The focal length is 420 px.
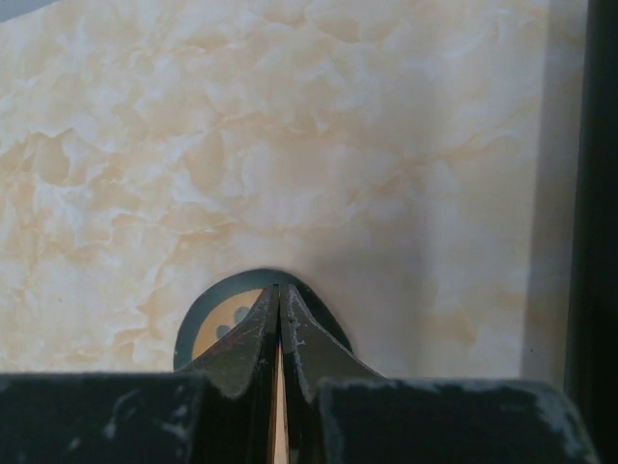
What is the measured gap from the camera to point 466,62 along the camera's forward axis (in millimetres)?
139

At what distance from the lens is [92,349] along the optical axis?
20.4 centimetres

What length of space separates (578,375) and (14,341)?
0.869 feet

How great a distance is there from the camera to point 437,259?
0.143 metres

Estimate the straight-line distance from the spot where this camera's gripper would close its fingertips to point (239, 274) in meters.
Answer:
0.030

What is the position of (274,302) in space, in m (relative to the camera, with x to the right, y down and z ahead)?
(-0.010, 0.020, 0.121)

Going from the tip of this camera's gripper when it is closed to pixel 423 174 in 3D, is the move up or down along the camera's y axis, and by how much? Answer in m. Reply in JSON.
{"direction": "up", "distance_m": 0.041}

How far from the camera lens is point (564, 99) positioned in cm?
12.9

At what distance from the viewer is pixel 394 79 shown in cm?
14.8

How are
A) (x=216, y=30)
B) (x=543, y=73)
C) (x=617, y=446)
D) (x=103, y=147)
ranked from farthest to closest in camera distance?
(x=103, y=147)
(x=216, y=30)
(x=543, y=73)
(x=617, y=446)

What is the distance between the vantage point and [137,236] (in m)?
0.192

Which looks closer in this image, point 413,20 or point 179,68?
point 413,20

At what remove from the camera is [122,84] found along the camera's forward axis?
0.194 m

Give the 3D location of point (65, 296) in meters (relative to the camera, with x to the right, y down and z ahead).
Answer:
(-0.127, 0.033, 0.211)

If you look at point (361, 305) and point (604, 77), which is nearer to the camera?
point (604, 77)

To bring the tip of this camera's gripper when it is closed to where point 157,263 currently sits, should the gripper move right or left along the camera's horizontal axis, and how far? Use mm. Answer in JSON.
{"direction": "left", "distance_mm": 59}

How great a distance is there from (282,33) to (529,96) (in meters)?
0.092

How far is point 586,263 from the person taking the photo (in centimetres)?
11.0

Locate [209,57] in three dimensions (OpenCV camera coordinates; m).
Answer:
(-0.043, -0.074, 0.176)

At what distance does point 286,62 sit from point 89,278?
0.141 meters

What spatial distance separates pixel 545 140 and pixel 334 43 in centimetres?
8.0

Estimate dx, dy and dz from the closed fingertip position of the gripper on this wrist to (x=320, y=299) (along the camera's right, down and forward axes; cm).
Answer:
(1.4, 0.4, 1.0)

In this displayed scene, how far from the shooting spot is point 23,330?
224 mm

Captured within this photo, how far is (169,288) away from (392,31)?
138mm

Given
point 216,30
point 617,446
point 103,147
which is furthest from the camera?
point 103,147

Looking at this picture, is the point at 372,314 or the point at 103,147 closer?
the point at 372,314

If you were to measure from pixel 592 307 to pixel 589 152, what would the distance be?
0.131 ft
